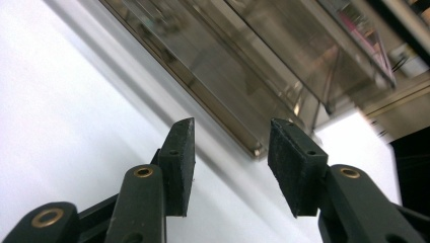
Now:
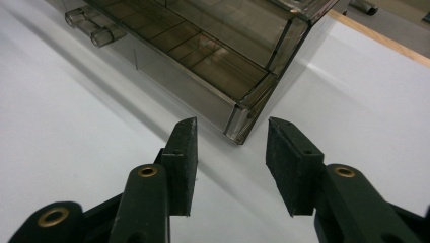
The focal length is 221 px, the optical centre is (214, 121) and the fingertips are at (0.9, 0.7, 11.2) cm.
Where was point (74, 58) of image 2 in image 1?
[78, 26]
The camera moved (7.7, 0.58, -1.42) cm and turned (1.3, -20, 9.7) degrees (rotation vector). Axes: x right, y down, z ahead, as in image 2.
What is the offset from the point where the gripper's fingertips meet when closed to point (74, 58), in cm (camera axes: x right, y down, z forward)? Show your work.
Same point in image 1: (78, 26)
Lens distortion: small
With the camera's turn undone = (78, 26) rotated by (-1.3, 20, -9.7) degrees = (158, 59)
Shift in x = 158 - 74 = 84 px
Pixels from centre = 158 - 214 = -56 px
Depth = (focal length * move right - pixels from centre * move ahead) / shift = (221 * 7.7 - (-56) * (-1.42)) / 84 = (1701.7 - 79.52) / 84 = 1622.18 / 84 = 19.3 cm
Right of the camera = (x - centre x) * depth / focal length = (74 - 214) * 19.3 / 221 = -12.2 cm
Down from the camera = (y - centre y) * depth / focal length = (58 - 121) * 19.3 / 221 = -5.5 cm
Offset = (right, down, depth) - fingertips = (-12.2, -5.5, 19.3) - (0.9, 0.7, 11.2) = (-13.1, -6.2, 8.1) cm
Between the fingers? no
